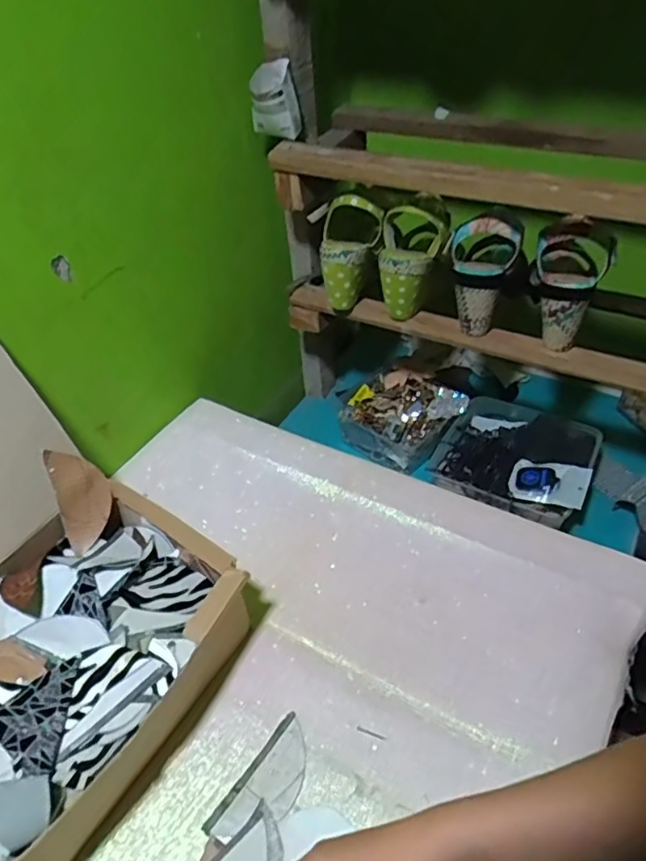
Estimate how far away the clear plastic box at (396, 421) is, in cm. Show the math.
Edge pixels: (432, 380), (370, 458)
Physical size parallel to the image plane ≈ 15.8 cm
Apparent size = √((432 - 370)² + (458 - 380)²) = 100 px
Focal length ≈ 610 px
Depth = focal length × physical size / apparent size = 610 × 15.8 / 100 = 96.4 cm
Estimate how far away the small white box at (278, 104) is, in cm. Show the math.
Edge pixels: (279, 58), (291, 140)
Physical size parallel to the image plane ≈ 10.2 cm
Apparent size = √((291 - 279)² + (140 - 58)²) = 83 px
Depth = focal length × physical size / apparent size = 610 × 10.2 / 83 = 75.0 cm
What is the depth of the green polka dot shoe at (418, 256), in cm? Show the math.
Edge pixels: (419, 205), (400, 321)
Physical size parallel to the image plane ≈ 14.8 cm
Apparent size = √((419 - 400)² + (321 - 205)²) = 118 px
Depth = focal length × physical size / apparent size = 610 × 14.8 / 118 = 76.5 cm
